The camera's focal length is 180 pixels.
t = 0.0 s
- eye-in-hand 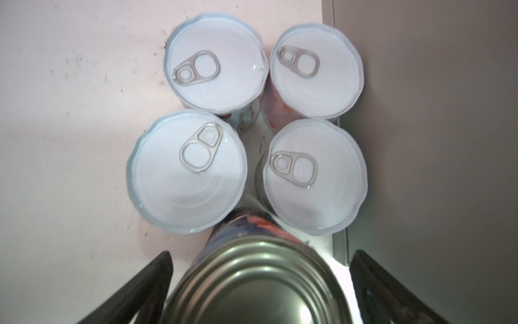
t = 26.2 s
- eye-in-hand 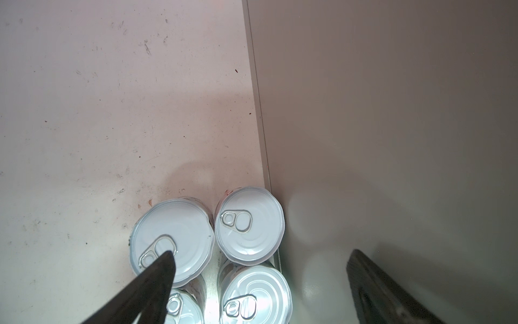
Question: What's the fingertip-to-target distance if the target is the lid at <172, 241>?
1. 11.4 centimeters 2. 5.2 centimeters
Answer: 1

